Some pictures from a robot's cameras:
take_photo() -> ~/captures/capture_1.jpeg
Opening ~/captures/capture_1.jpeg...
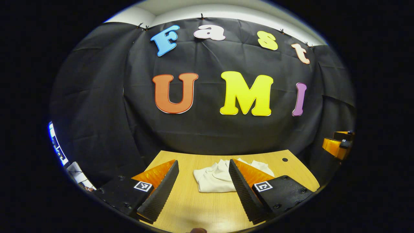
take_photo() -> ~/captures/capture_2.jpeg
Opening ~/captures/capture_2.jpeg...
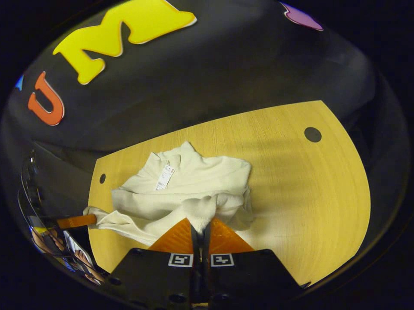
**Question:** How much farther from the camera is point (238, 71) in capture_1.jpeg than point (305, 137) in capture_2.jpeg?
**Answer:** 6.8 centimetres

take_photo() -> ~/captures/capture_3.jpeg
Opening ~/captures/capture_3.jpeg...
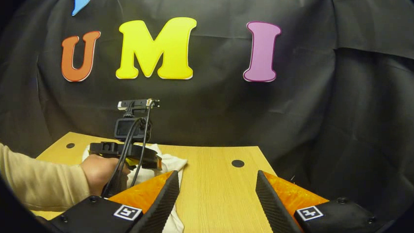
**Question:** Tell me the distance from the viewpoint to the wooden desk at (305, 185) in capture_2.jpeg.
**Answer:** 27.8 centimetres

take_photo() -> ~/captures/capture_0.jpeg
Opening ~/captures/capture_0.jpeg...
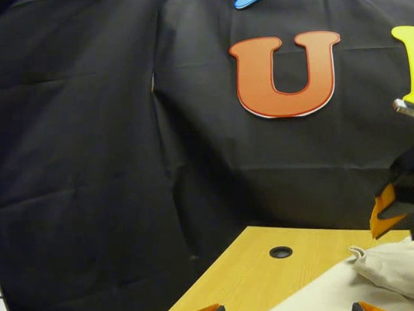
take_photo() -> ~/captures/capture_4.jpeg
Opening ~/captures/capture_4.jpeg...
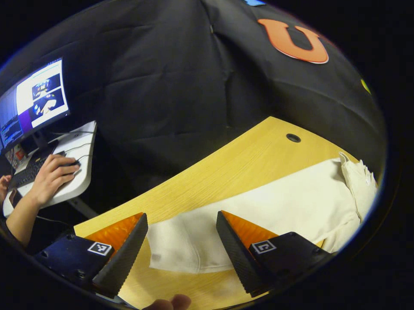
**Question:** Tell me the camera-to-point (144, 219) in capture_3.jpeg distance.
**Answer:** 6.6 centimetres

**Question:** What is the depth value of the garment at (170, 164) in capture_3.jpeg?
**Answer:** 57.6 centimetres

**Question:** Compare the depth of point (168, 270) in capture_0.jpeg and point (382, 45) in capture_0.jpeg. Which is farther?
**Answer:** Point (168, 270) in capture_0.jpeg

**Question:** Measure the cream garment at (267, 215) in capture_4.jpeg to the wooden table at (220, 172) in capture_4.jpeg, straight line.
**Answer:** 13.4 centimetres

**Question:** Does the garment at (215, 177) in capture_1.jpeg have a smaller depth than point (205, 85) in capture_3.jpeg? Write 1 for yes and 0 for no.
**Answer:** 1

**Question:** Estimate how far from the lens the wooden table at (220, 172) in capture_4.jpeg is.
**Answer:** 27.6 centimetres

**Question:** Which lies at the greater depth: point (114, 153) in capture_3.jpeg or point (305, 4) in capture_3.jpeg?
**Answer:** Point (305, 4) in capture_3.jpeg

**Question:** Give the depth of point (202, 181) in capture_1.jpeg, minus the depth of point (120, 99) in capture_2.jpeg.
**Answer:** 11.1 centimetres

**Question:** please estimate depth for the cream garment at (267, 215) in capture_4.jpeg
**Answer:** 18.4 centimetres

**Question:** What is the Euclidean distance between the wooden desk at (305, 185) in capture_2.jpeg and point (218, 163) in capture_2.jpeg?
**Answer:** 24.9 centimetres

